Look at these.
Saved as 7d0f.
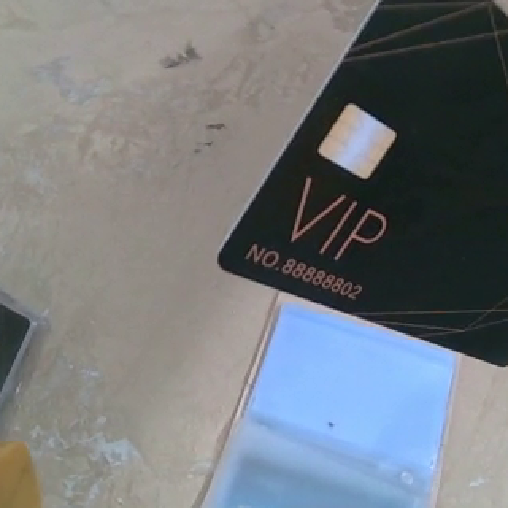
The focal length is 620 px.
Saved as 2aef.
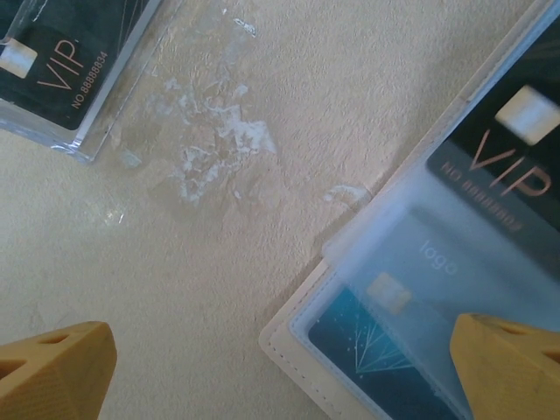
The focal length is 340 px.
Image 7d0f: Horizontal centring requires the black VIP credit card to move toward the left.
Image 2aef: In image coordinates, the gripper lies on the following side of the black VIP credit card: right.
